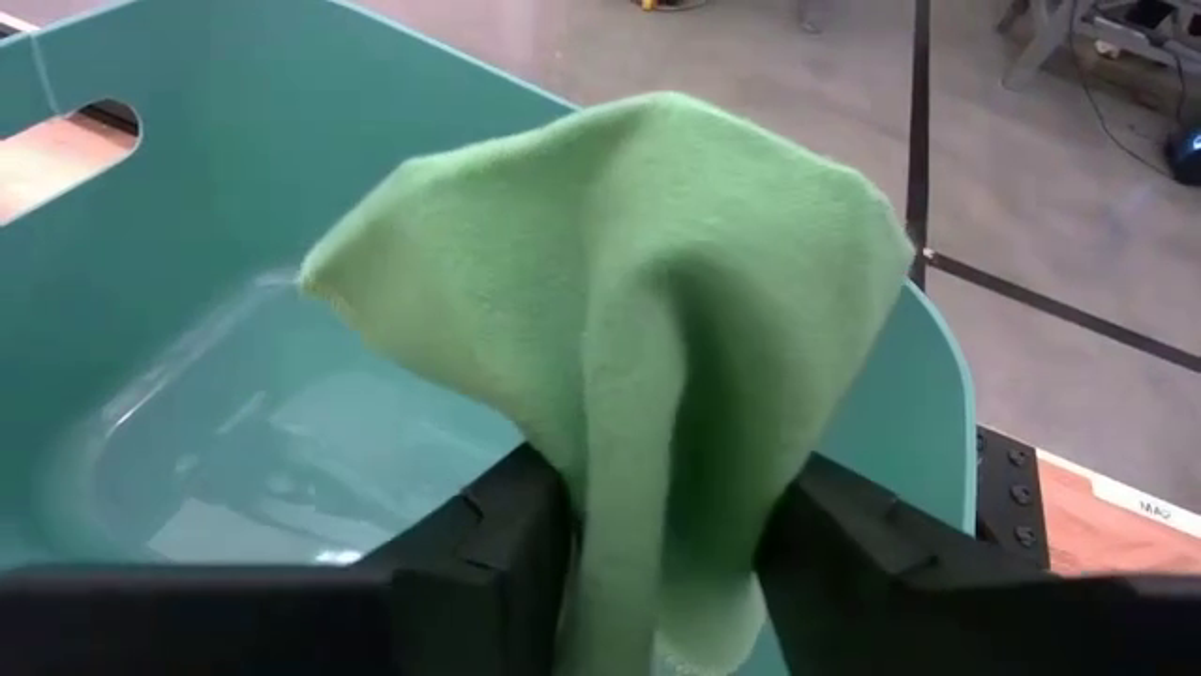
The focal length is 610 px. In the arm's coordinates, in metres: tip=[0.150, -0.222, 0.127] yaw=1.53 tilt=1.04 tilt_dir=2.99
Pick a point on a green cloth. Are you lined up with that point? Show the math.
Green cloth: at (623, 269)
Going straight down, the gripper lands at: (660, 444)
Gap right in the picture ≈ -0.016 m
Gap up in the picture ≈ -0.002 m
Picture right, in the arm's axes = (cos(yaw), sin(yaw)) = (cos(1.53), sin(1.53)) = (0.041, 0.999)
Picture up, in the arm's axes = (-sin(yaw), cos(yaw)) = (-0.999, 0.041)
Move = gap right · picture right + gap up · picture up = -0.016 · (0.041, 0.999) + (-0.002) · (-0.999, 0.041) = (0.001, -0.016) m
Goal = tip + move = (0.150, -0.222) + (0.001, -0.016) = (0.151, -0.238) m
Length of the move = √(0.001² + (-0.016)²) = 0.016 m
Lined up (within 0.02 m)? 0.016 < 0.02, so yes
